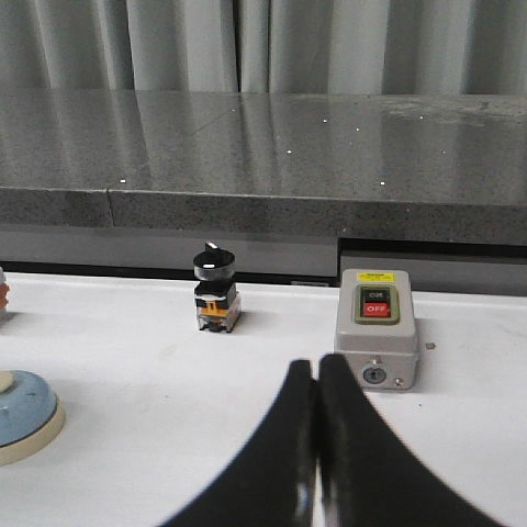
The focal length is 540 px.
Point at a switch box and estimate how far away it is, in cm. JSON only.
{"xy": [376, 326], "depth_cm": 38.7}
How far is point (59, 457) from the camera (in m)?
0.345
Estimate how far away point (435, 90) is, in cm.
110.0
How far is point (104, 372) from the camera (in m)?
0.424
